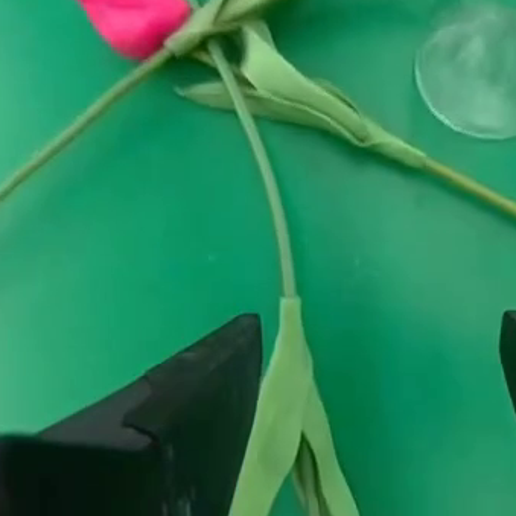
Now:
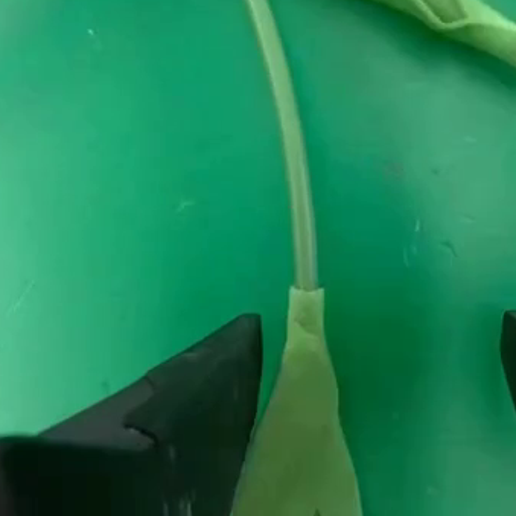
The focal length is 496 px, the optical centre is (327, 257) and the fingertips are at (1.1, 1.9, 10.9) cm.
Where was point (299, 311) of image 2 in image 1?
[286, 313]
